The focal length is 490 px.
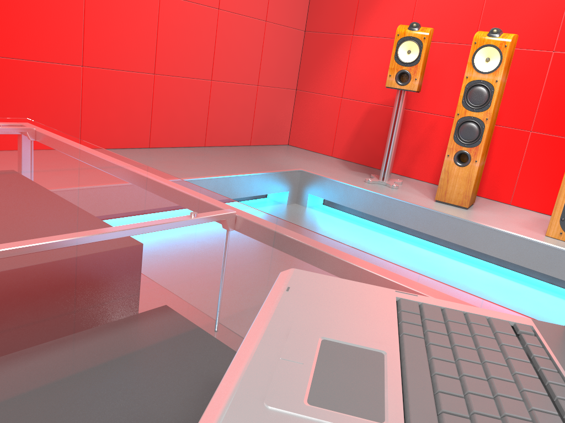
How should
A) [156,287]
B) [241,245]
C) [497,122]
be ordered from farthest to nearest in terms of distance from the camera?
[497,122]
[241,245]
[156,287]

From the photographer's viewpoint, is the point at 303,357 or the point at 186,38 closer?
the point at 303,357

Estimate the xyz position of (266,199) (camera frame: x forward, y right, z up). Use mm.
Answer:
(3503, -117, 85)

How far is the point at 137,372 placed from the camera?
32 cm

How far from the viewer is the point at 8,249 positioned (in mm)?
473

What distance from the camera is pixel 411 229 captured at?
316 cm

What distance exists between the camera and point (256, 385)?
0.29m

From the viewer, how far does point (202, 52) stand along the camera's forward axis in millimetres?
3505

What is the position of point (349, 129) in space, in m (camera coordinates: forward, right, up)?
(4.07, 0.56, 0.69)

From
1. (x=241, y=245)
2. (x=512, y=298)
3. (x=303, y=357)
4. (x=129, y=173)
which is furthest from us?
(x=512, y=298)

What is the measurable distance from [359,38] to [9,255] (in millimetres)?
3830

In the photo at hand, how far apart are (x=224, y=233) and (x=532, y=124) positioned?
3.12 m

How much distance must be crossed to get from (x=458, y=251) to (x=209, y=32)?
227 cm

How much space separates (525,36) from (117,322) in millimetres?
3447

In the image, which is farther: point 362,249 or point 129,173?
point 362,249

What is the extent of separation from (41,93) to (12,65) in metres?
0.20

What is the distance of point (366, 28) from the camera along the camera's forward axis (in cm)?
386

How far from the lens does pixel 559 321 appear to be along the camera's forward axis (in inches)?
86.2

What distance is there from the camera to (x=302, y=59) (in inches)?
169

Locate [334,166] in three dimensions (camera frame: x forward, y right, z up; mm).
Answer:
(3766, 397, 346)

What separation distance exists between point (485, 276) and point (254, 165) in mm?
1613

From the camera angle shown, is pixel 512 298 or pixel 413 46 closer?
pixel 512 298

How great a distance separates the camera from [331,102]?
4.15 meters
